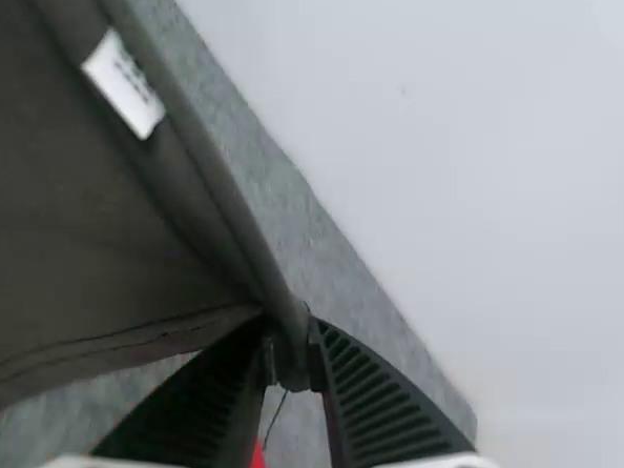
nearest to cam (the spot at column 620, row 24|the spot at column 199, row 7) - The spot at column 620, row 24
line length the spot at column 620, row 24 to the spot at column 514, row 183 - 15.1 cm
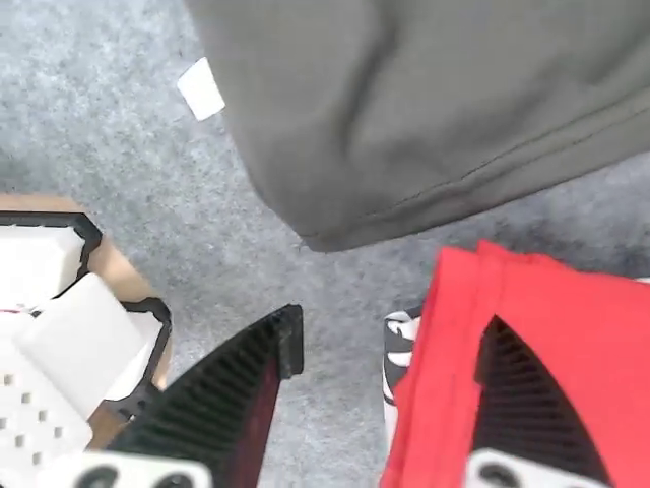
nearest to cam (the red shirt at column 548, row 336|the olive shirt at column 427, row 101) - The red shirt
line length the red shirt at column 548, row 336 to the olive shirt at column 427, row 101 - 8.8 cm
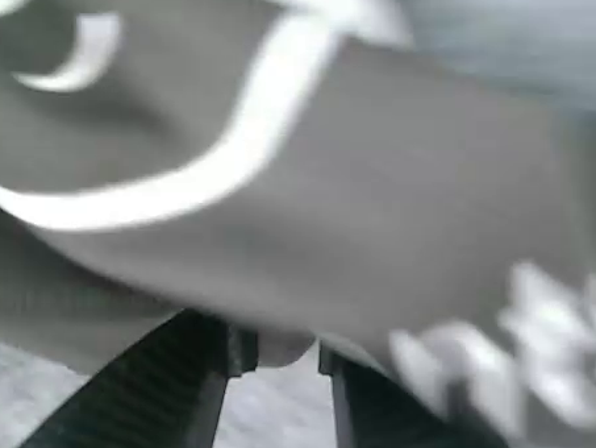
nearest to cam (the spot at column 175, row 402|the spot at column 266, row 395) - The spot at column 175, row 402
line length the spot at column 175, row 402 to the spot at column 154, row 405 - 0.3 cm
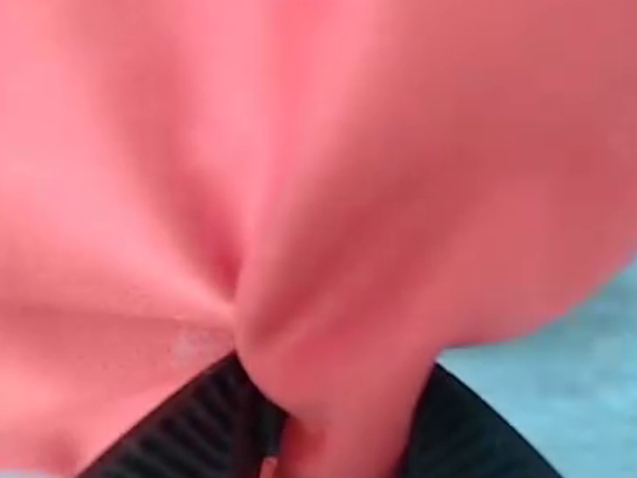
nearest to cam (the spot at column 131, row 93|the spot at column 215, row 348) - The spot at column 131, row 93
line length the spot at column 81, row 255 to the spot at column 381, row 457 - 6.8 cm
